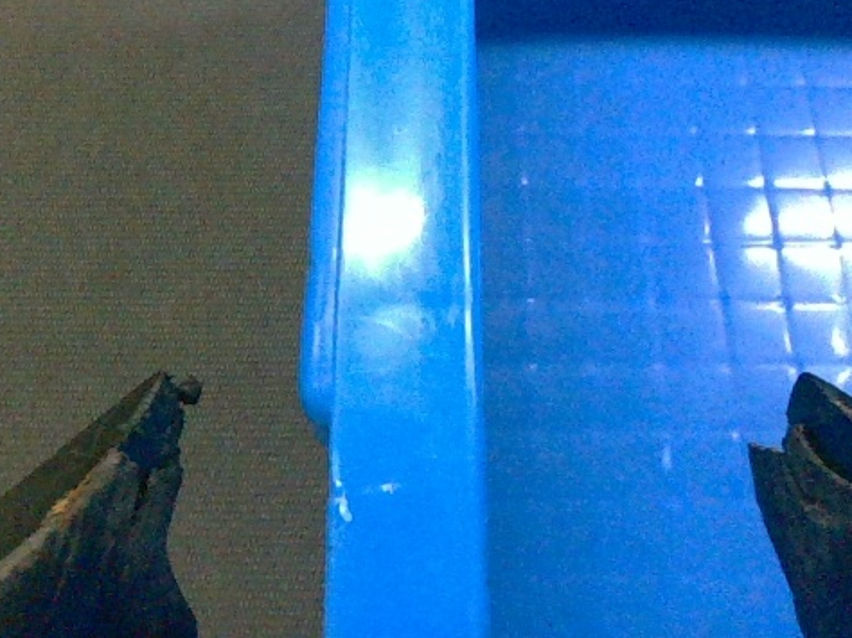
[request] Figure out the distance from the fingertips to the blue box. Roughly is fine. Tell me briefly.
[reply] Around 19 cm, I'd say.
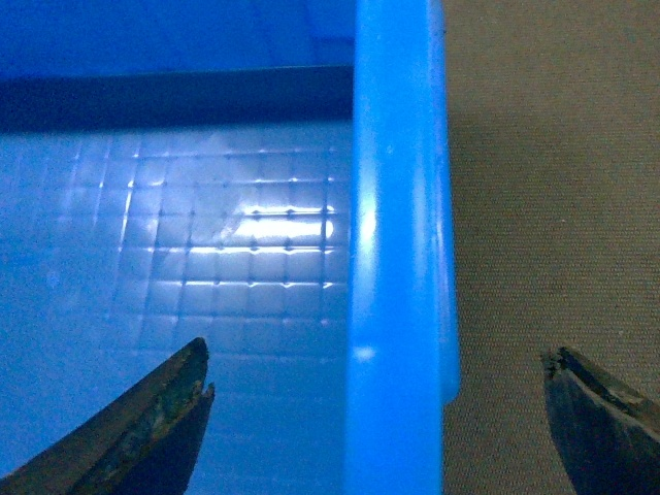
[request] Figure out the distance from the fingertips to the blue crate at (x=184, y=198). Roughly is fine. Tell me briefly.
[reply] Around 20 cm, I'd say.
